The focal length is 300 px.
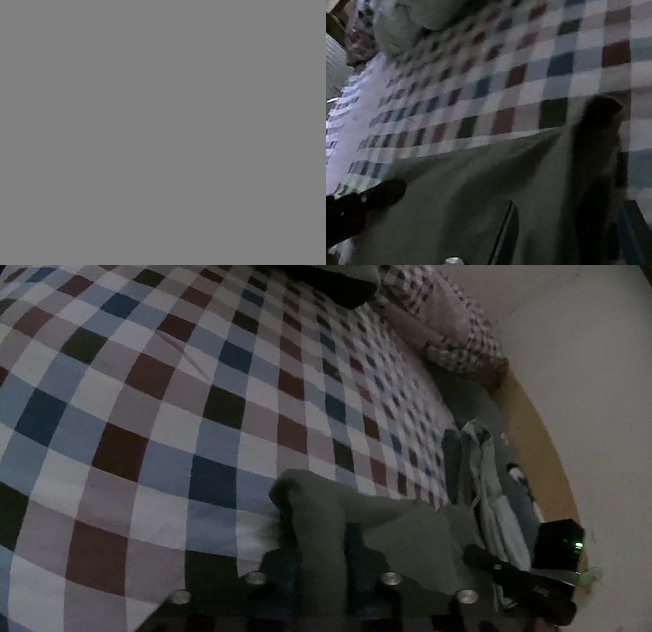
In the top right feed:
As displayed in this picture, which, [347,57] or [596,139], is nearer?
[596,139]

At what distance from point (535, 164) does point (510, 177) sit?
21mm

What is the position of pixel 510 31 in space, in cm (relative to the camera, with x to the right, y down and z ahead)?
(2.2, -12.0, 33.8)

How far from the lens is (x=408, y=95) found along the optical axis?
0.476 meters

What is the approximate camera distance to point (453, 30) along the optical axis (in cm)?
49.3

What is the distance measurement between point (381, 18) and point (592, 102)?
23.46 inches

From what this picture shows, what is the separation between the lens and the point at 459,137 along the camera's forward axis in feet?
0.961

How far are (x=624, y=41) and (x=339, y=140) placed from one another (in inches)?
28.67

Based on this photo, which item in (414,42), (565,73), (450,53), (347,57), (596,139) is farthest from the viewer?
(347,57)

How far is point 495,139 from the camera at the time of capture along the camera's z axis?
25.2 centimetres

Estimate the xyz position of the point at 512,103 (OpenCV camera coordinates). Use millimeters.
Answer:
(20, -26, 261)

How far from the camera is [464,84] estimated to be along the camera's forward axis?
34.7 centimetres

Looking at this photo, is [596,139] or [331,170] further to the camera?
[331,170]

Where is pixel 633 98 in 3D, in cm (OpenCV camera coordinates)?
(9.7, -2.3, 18.1)

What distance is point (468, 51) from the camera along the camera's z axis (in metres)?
0.391

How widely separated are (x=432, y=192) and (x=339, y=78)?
1.363 meters

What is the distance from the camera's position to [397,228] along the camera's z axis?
251mm

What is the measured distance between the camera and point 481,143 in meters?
0.262

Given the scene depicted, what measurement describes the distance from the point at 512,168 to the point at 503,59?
5.70 inches

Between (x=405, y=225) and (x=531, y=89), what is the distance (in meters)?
0.163

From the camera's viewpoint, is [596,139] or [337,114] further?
[337,114]

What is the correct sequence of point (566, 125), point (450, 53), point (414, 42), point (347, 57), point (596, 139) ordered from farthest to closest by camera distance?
1. point (347, 57)
2. point (414, 42)
3. point (450, 53)
4. point (566, 125)
5. point (596, 139)

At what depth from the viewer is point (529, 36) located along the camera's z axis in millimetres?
301
